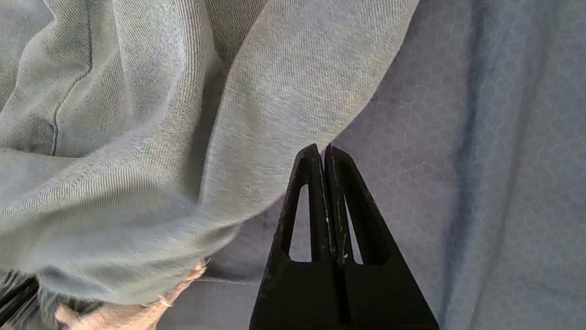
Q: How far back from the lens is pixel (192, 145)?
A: around 6.8 inches
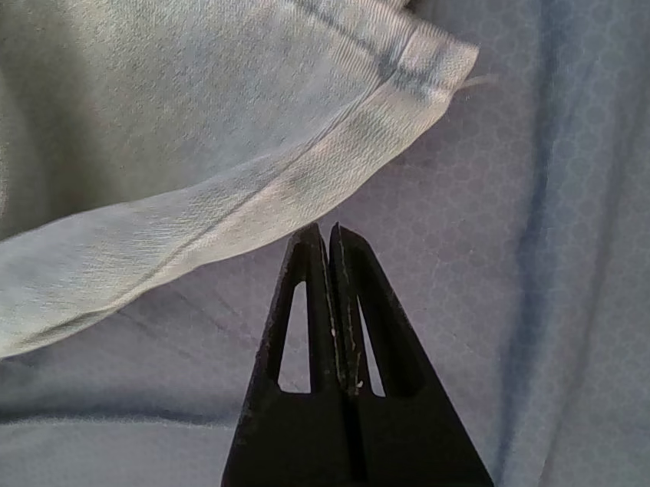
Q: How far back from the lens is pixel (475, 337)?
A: around 8.0 inches
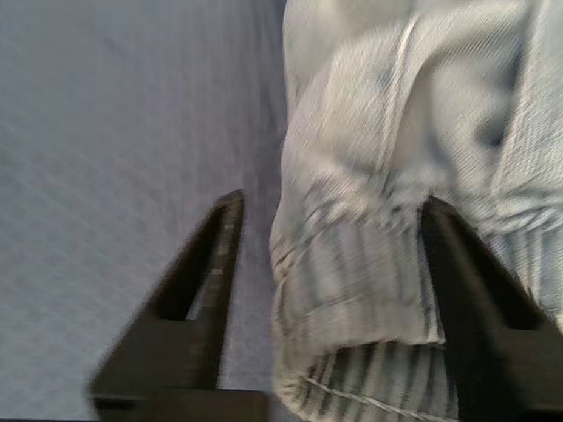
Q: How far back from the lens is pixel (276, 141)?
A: around 7.0 inches
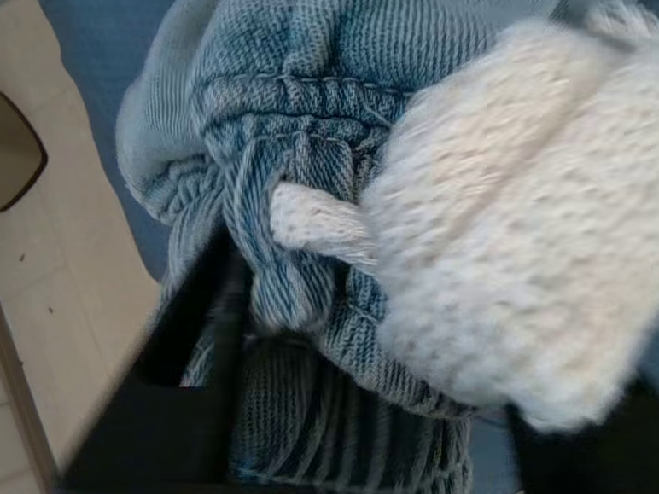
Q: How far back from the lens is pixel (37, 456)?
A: around 47.3 inches
